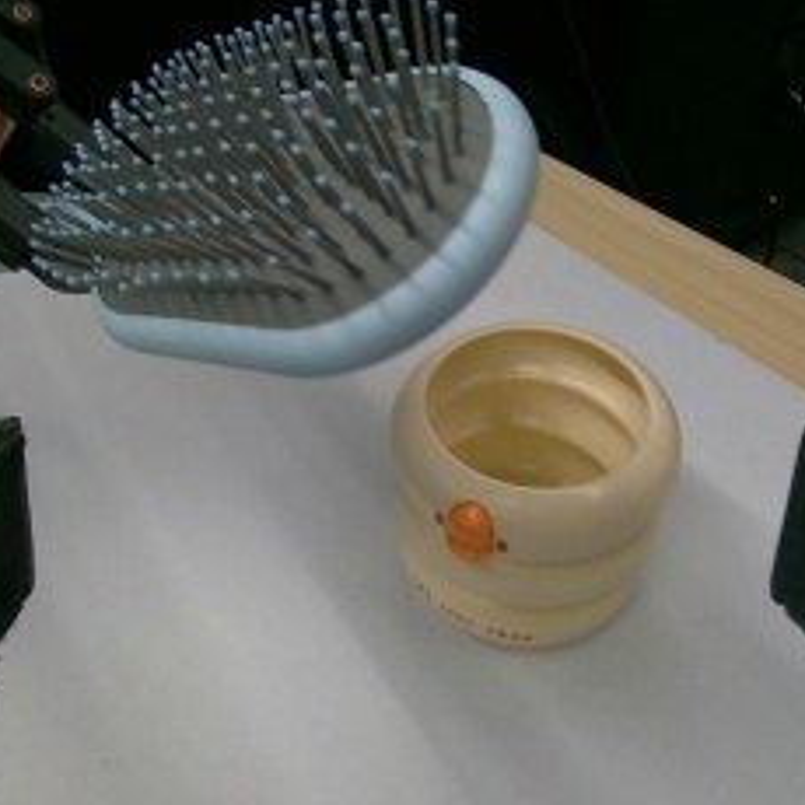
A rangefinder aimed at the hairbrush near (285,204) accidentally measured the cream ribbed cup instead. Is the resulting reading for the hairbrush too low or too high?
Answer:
too high
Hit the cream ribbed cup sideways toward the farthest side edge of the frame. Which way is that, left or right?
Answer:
left
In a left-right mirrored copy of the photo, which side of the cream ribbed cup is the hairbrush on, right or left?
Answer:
right
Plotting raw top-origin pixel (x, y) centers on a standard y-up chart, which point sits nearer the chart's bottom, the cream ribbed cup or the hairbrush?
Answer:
the hairbrush
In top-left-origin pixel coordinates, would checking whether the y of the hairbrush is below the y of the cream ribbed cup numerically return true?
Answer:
yes
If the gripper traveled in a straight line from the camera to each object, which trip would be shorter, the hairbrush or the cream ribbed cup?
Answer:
the hairbrush
